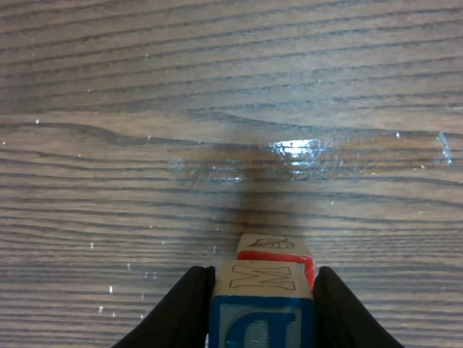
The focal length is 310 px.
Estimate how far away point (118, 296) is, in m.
0.149
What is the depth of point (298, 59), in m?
0.146
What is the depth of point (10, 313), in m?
0.150
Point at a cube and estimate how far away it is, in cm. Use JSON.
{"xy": [261, 314], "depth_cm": 7.5}
